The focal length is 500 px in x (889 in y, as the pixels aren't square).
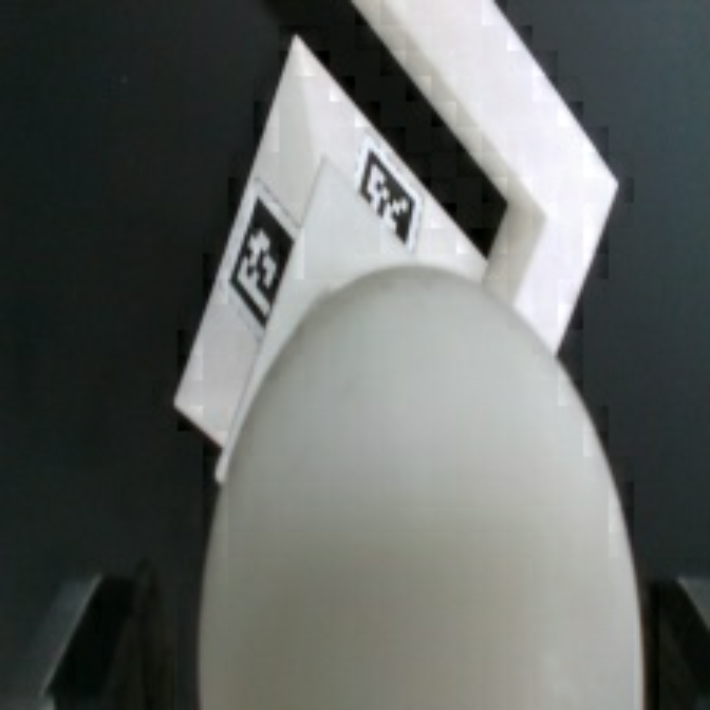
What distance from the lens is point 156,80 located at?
0.174 meters

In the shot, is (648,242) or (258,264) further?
(648,242)

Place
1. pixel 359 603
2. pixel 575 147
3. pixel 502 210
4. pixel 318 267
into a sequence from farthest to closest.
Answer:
pixel 502 210
pixel 575 147
pixel 318 267
pixel 359 603

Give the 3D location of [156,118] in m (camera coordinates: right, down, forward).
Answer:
(-0.071, -0.045, 0.175)

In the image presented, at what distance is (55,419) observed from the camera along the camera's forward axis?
18.3 centimetres

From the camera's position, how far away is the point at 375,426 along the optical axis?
8.2cm

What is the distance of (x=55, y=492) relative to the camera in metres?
0.186

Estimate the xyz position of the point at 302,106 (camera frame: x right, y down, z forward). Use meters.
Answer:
(-0.020, -0.047, 0.172)

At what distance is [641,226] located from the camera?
21.0 cm

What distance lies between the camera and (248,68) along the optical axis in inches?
7.00

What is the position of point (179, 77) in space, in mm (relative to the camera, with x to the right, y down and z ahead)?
(-63, -53, 175)

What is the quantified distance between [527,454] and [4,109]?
17.8cm

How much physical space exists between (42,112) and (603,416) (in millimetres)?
227

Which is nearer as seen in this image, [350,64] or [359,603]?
[359,603]

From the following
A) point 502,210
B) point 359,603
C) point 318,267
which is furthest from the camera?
point 502,210

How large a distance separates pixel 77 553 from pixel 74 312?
53 millimetres

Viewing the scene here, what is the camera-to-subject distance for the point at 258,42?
17.7 centimetres

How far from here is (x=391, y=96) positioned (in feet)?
0.611

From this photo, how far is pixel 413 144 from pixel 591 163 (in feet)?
0.203

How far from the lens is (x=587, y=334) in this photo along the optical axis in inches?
8.37

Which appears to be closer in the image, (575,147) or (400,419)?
(400,419)

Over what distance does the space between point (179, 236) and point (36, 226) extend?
47mm
